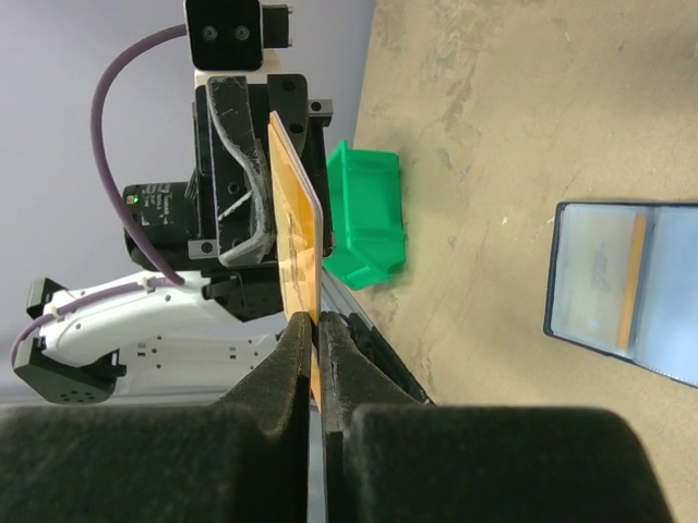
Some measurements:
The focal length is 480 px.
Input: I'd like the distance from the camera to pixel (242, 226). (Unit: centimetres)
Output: About 23.6 centimetres
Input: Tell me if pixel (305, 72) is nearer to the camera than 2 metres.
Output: Yes
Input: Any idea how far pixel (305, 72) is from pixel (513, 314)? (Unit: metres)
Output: About 0.547 metres
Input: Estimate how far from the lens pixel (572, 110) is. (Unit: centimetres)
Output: About 36.6 centimetres
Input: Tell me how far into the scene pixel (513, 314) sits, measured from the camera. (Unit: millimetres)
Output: About 422 millimetres
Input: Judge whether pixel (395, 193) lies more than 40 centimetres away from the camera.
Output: Yes
